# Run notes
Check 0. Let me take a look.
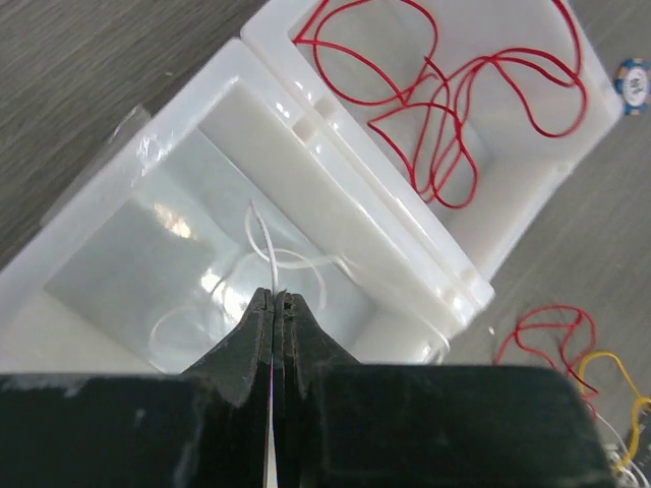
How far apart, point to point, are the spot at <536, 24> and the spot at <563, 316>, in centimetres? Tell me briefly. Just about 22.6cm.
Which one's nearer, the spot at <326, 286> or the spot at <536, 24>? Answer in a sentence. The spot at <536, 24> is the nearer one.
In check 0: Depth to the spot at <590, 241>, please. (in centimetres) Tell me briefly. Somewhere near 34.1cm.
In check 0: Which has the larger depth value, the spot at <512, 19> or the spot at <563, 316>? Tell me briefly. The spot at <563, 316>.
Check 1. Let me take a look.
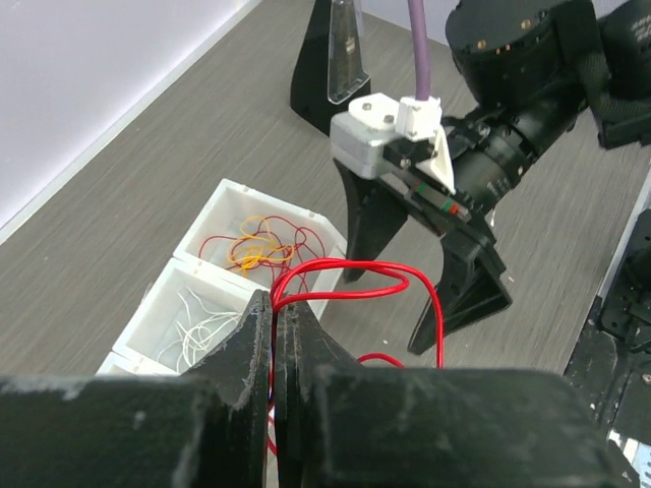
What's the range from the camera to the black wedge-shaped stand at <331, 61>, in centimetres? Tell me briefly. Close to 58.6cm.
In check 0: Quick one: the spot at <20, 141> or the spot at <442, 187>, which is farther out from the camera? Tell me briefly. the spot at <442, 187>
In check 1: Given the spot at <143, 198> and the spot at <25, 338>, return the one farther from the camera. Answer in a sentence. I think the spot at <143, 198>.
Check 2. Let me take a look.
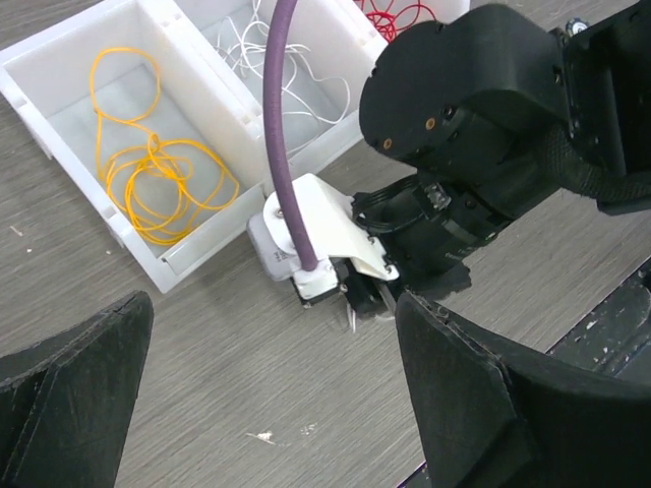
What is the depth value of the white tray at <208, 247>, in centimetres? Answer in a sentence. The white tray at <208, 247> sits about 31.7cm away.
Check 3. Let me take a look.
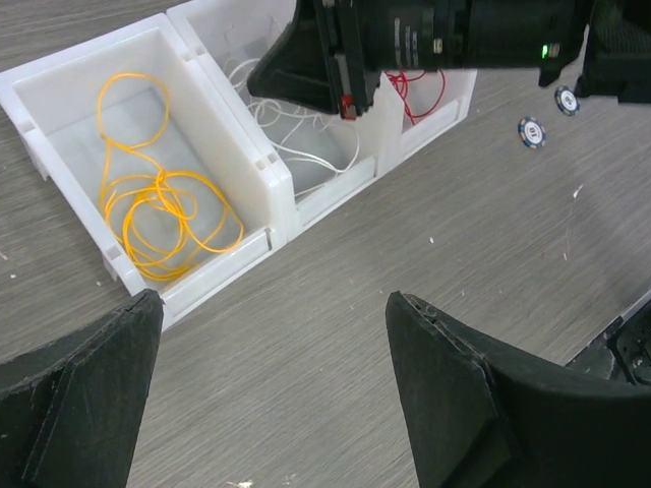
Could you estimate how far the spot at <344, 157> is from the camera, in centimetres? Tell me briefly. About 41.9cm from the camera.
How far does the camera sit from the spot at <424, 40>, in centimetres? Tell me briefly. Roughly 24.8cm from the viewpoint.
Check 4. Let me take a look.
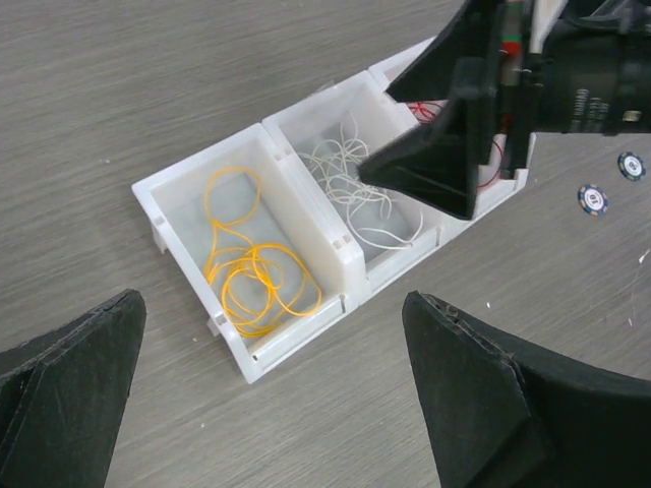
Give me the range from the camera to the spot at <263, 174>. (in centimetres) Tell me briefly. Maybe 38.9cm.
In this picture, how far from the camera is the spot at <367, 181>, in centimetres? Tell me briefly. Close to 29.6cm.
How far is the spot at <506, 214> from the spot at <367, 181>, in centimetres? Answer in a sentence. I'd say 28.7cm.
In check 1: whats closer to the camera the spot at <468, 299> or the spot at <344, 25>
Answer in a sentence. The closer one is the spot at <468, 299>.
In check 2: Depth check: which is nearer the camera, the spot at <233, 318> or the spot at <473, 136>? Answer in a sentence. The spot at <473, 136> is the nearer one.
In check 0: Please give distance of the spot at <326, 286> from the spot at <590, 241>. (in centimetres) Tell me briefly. approx 22.1cm
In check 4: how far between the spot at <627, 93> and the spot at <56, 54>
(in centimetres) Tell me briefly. Best guess: 46.4cm.
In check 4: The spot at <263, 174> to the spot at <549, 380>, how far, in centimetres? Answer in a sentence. They're about 33.9cm apart.
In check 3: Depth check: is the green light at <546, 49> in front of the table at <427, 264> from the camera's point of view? yes
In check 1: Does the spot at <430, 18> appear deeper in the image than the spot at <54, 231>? yes
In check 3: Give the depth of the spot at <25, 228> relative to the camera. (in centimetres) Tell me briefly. Approximately 29.6cm.
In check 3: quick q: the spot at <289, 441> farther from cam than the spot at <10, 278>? yes
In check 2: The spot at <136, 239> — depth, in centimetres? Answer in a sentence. The spot at <136, 239> sits about 27.1cm away.
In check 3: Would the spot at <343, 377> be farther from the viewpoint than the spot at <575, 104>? no
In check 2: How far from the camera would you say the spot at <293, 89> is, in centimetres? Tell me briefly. Roughly 40.6cm.
